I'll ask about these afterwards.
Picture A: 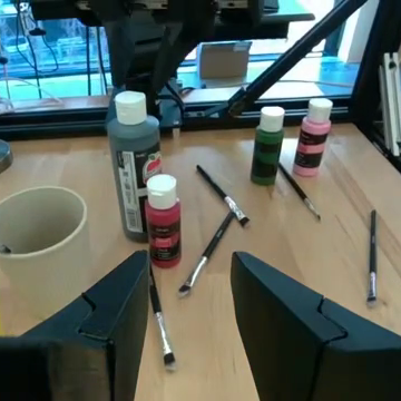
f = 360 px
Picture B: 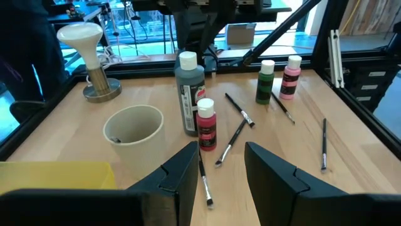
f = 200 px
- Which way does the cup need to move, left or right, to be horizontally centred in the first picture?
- right
